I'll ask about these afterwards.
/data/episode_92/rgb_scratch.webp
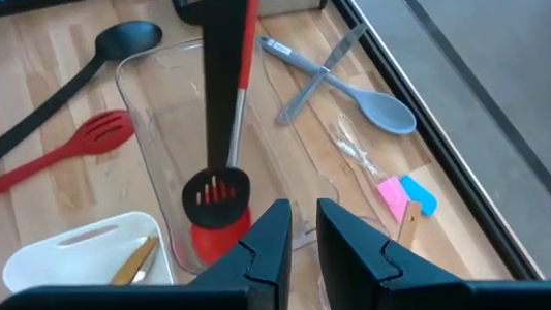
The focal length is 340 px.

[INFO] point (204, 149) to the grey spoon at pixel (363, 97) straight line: 24.2 cm
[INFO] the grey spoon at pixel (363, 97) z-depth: 49.8 cm
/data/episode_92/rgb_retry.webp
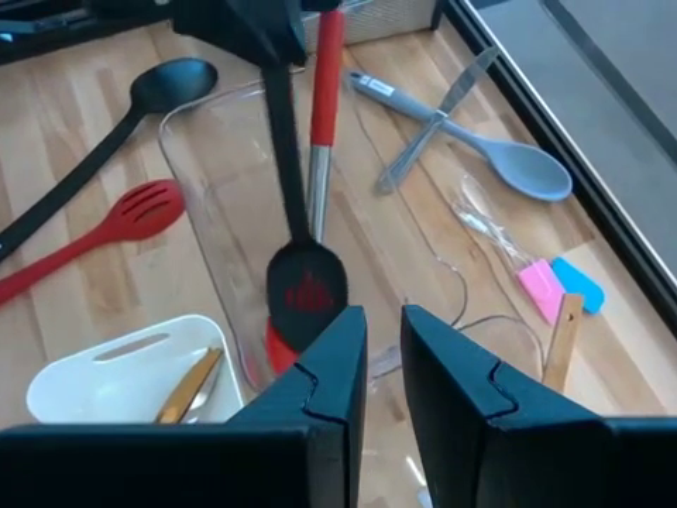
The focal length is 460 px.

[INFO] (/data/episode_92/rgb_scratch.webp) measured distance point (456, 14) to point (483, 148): 83.1 cm
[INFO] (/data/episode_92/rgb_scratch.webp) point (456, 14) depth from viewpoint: 187.7 cm
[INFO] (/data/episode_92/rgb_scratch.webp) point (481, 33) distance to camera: 184.7 cm
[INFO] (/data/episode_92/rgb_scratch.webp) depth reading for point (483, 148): 153.4 cm
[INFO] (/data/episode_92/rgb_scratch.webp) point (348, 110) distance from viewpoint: 50.6 cm
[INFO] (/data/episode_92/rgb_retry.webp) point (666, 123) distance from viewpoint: 160.0 cm
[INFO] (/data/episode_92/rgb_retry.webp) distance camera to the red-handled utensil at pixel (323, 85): 34.9 cm
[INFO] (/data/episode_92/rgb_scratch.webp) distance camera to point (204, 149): 45.3 cm
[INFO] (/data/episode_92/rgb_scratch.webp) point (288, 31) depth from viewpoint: 55.4 cm
